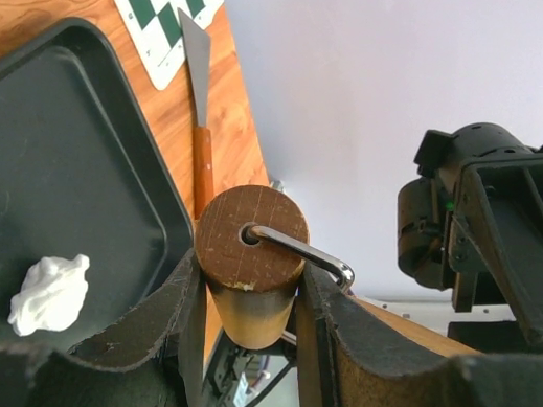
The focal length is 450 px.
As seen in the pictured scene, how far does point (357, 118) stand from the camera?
73.1 cm

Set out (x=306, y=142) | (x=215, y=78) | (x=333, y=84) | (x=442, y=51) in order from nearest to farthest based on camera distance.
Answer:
(x=215, y=78) → (x=442, y=51) → (x=333, y=84) → (x=306, y=142)

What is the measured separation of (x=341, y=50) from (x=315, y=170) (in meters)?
0.212

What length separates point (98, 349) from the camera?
7.4cm

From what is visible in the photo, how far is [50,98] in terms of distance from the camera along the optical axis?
0.307 meters

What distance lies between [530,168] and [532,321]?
0.071 metres

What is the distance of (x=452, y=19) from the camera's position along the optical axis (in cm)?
62.2

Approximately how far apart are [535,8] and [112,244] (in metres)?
0.599

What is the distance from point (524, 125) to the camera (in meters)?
0.681

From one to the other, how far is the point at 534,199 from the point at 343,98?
56.2cm

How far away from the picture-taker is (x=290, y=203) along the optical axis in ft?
0.392

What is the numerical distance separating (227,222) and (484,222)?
0.113 meters

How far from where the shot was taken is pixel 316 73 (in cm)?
70.3

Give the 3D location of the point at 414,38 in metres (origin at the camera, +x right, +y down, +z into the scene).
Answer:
(0.202, -0.234, 0.645)

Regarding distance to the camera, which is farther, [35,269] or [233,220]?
[35,269]

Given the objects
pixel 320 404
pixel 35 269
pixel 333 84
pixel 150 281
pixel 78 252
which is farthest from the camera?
pixel 333 84

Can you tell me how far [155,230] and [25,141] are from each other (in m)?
0.160

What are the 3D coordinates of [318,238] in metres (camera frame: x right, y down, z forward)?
(0.091, 0.067, 0.885)

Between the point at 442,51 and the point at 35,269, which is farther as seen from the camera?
the point at 442,51

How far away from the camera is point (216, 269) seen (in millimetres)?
110

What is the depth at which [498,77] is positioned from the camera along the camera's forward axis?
0.651 metres

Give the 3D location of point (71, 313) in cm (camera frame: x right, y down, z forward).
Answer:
(-12.2, 6.7, 27.1)

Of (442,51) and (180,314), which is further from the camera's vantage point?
(442,51)
